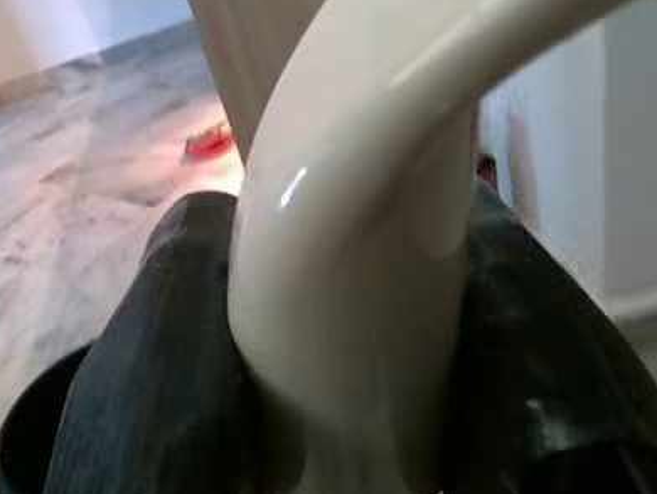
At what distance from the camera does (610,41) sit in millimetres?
809

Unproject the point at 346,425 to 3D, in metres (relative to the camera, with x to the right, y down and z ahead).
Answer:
(0.002, 0.017, 0.066)

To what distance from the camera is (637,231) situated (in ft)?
3.043

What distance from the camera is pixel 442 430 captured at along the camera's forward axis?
0.231 ft

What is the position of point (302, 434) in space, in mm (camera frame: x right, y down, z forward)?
(-3, 18, 67)

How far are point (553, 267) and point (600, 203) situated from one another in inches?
34.90

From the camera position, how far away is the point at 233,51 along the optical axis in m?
1.141

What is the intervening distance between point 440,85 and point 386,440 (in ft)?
0.131

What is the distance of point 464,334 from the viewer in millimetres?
67

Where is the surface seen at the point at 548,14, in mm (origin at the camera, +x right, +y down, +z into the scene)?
(23, -24, 73)

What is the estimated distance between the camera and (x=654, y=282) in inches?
38.40

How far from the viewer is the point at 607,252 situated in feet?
3.084

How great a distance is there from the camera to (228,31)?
1122 millimetres

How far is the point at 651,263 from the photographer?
958 mm
